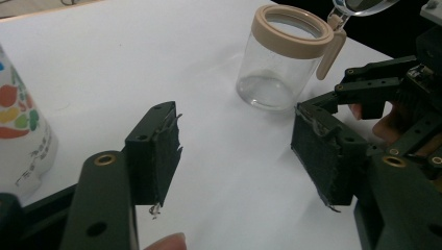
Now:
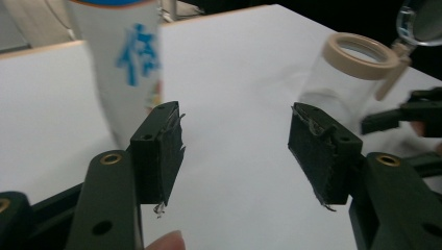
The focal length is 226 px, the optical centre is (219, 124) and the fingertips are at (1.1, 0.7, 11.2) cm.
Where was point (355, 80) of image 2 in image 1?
[293, 60]
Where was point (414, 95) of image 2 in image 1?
[348, 74]
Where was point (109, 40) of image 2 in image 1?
out of view
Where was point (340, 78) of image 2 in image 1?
[277, 58]
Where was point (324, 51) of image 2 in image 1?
[255, 29]
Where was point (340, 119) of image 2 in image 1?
[283, 102]
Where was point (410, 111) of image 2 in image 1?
[346, 93]
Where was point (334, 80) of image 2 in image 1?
[271, 60]
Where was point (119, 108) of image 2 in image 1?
out of view
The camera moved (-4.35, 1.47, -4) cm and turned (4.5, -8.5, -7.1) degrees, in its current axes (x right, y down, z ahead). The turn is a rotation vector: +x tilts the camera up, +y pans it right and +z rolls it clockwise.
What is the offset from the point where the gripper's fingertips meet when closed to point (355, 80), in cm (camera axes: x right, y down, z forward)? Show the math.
In image 1: (293, 60)
Lens distortion: small, but there's too little parallax to triangulate reliably
Depth by eye ≈ 24.9 cm
Right of the camera = (x - centre x) × depth / focal length = (355 - 219) × 24.9 / 226 = 15.0 cm
Down from the camera = (y - centre y) × depth / focal length = (80 - 124) × 24.9 / 226 = -4.8 cm
From the fingertips = (right, down, depth) - fingertips = (15.0, -4.8, 24.9) - (1.1, 0.7, 11.2) = (13.9, -5.5, 13.7) cm
Between the fingers? no
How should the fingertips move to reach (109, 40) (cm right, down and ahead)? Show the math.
In image 1: out of view, so can't triangulate
Depth by eye ≈ 13.7 cm
Right of the camera = (x - centre x) × depth / focal length = (109 - 219) × 13.7 / 226 = -6.7 cm
Down from the camera = (y - centre y) × depth / focal length = (40 - 124) × 13.7 / 226 = -5.1 cm
From the fingertips = (right, down, depth) - fingertips = (-6.7, -5.1, 13.7) - (1.1, 0.7, 11.2) = (-7.8, -5.8, 2.5) cm
Between the fingers? no
